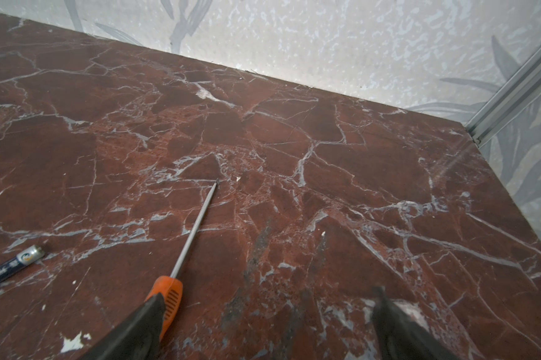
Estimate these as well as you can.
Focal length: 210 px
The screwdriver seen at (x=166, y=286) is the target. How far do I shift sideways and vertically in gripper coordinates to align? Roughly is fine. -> Move the gripper 6 cm left and 3 cm down.
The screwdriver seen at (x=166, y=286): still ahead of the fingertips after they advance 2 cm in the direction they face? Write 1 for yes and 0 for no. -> 1
